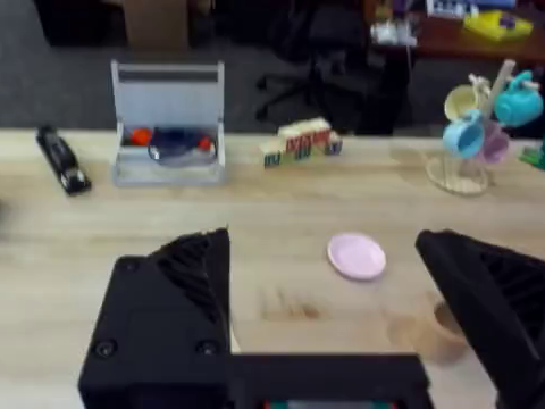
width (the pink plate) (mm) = 79
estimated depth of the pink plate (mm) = 575
